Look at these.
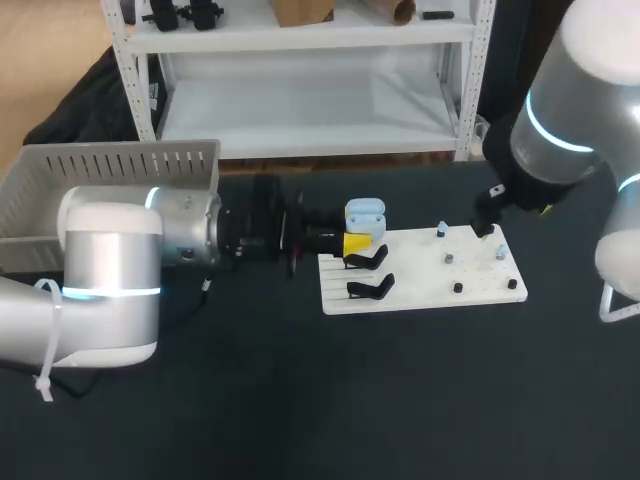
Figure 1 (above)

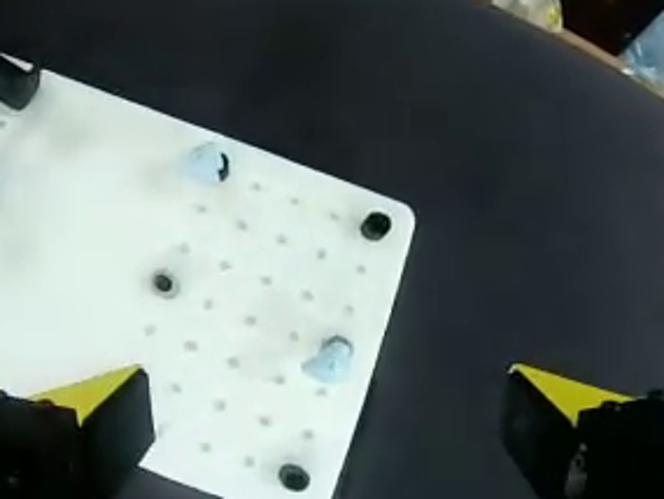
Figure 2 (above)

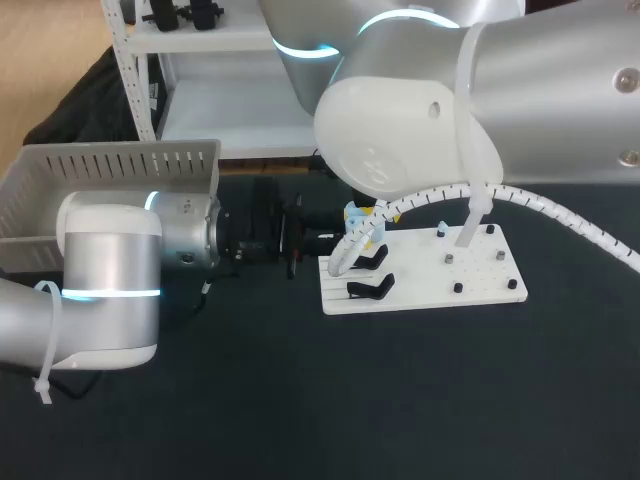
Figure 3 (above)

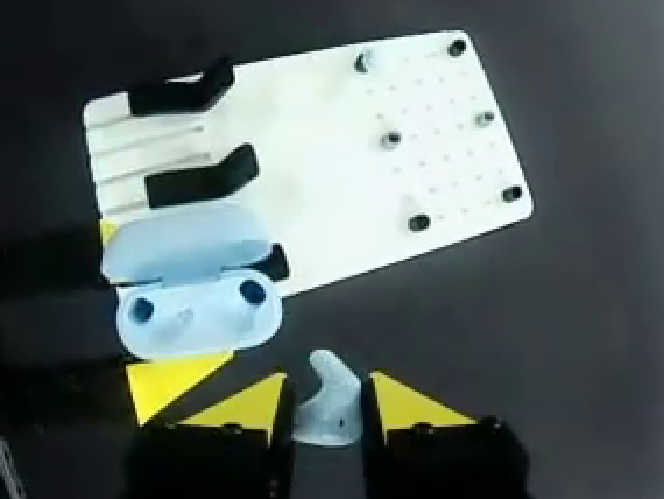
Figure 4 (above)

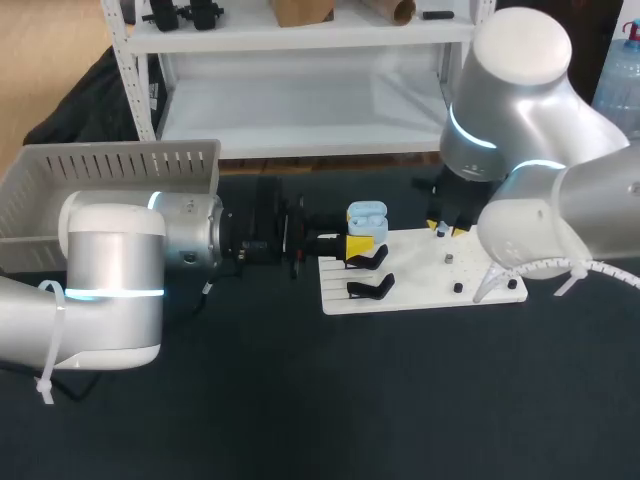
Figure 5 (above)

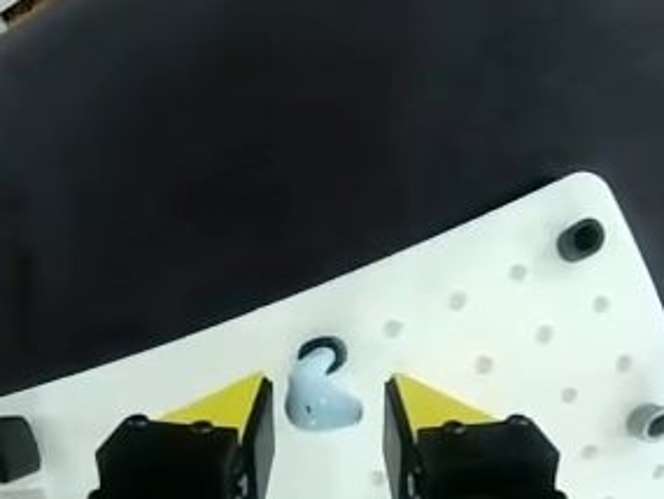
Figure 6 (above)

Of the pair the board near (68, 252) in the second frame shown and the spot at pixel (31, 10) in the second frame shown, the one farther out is the spot at pixel (31, 10) in the second frame shown.
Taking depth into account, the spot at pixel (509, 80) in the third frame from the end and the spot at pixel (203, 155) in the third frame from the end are twenty-five centimetres apart.
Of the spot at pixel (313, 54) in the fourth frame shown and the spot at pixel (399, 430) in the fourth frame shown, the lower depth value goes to the spot at pixel (399, 430) in the fourth frame shown.
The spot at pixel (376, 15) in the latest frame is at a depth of sixteen centimetres.
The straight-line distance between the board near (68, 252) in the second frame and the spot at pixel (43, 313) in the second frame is three centimetres.
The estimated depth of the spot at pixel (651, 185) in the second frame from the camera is thirty centimetres.
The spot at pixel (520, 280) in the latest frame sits fourteen centimetres from the camera.
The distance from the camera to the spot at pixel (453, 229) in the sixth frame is fifteen centimetres.
